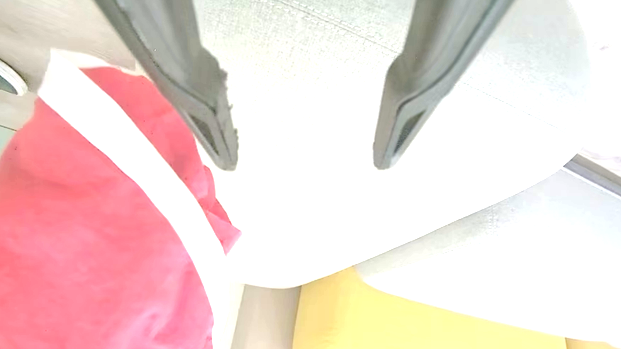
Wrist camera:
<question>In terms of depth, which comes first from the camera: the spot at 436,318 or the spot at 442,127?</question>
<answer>The spot at 442,127.</answer>
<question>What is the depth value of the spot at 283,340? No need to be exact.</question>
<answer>119 cm.</answer>
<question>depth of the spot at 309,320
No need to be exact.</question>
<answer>113 cm.</answer>
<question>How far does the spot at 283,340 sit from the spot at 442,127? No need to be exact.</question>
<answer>105 cm.</answer>
